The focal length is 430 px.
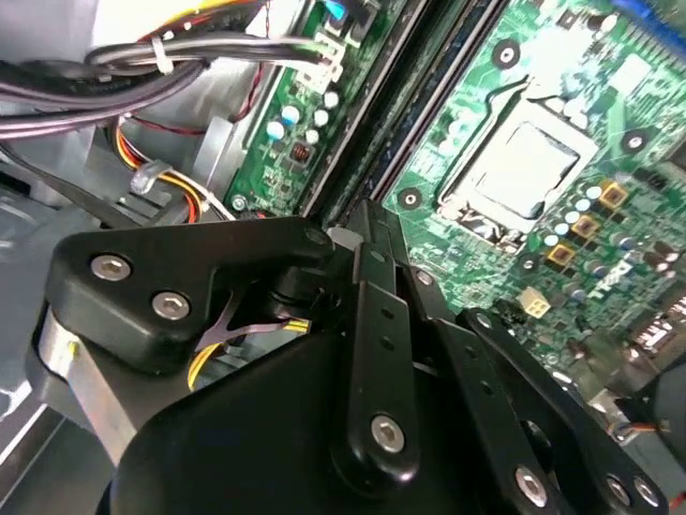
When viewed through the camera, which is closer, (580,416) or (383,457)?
(383,457)

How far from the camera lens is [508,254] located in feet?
0.74

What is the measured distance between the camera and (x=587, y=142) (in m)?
0.19

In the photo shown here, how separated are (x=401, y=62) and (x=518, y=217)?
0.305 feet

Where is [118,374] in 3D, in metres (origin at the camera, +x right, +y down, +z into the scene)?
(-0.037, 0.020, 0.070)

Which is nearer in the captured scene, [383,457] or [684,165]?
[383,457]

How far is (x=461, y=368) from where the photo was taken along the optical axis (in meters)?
0.09

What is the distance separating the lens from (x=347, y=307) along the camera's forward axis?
0.325ft

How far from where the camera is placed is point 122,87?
0.449 feet

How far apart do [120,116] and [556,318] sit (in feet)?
0.79

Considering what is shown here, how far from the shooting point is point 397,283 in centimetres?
13.2

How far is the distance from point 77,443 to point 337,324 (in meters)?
0.16

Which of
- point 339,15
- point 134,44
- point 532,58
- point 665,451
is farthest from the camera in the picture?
point 665,451

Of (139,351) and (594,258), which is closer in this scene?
(139,351)

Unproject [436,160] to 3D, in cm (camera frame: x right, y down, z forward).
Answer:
(4.5, -4.4, 20.1)

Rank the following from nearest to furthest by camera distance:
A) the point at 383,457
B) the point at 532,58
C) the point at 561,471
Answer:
the point at 383,457 < the point at 561,471 < the point at 532,58

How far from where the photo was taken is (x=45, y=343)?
7.7 centimetres

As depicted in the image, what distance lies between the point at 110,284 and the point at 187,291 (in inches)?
0.50

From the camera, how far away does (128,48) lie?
12.8cm

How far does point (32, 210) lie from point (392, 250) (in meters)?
0.19

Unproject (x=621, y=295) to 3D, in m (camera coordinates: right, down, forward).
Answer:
(0.156, 0.023, 0.235)

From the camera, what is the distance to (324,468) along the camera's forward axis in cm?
6.2

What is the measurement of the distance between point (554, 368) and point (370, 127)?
0.19m
